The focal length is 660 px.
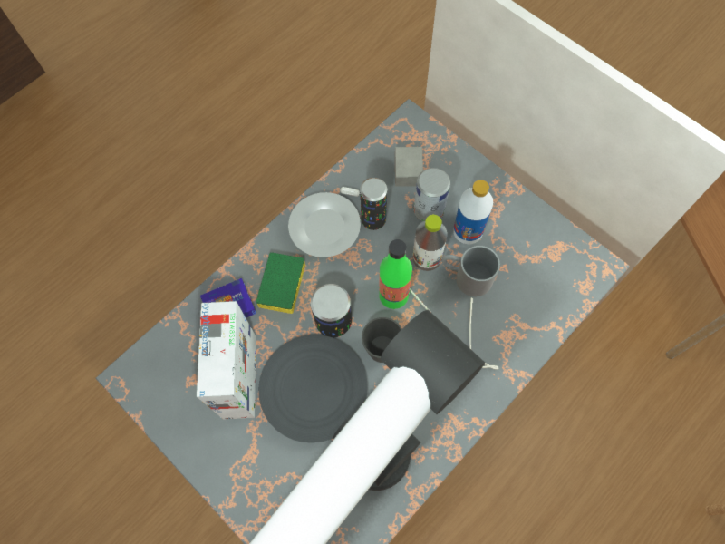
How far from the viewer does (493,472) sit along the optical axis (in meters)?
2.07

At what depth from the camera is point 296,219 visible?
1391 mm

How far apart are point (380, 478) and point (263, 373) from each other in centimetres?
36.5

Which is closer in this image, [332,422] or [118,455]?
[332,422]

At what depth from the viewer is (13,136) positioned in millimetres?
2586

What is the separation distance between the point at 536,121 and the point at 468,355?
0.72m

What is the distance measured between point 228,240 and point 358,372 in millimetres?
1270

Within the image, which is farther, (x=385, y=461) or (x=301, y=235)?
(x=301, y=235)

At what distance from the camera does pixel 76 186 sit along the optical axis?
98.21 inches

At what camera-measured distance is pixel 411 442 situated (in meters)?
1.00

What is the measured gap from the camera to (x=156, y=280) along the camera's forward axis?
234.0cm

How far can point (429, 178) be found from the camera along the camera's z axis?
51.11 inches

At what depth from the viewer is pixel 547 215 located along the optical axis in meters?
1.40

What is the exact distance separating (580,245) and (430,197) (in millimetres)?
344

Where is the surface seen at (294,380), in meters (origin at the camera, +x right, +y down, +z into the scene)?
(-0.132, 0.209, 1.266)

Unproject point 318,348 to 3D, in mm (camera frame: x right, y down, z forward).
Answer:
(-86, 149, 1283)

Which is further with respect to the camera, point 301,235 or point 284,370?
point 301,235
